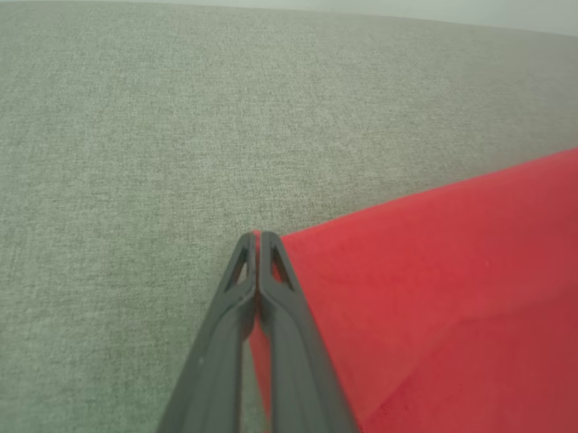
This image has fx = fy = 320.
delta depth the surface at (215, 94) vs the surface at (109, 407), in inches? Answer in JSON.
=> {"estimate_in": 4}
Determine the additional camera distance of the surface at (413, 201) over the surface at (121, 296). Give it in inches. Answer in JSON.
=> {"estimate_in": 2}
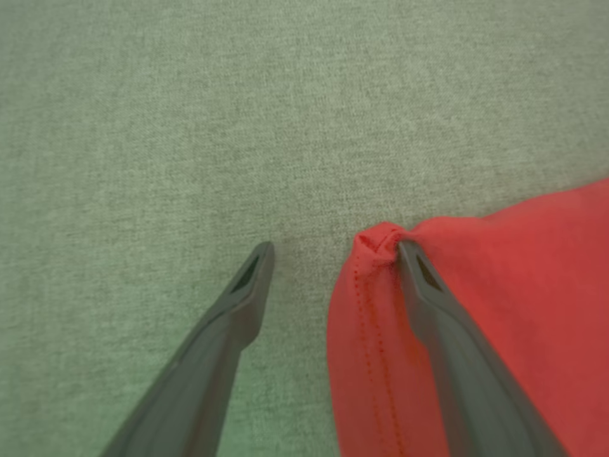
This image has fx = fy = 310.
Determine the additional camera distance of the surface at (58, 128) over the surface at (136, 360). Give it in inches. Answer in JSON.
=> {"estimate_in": 1}
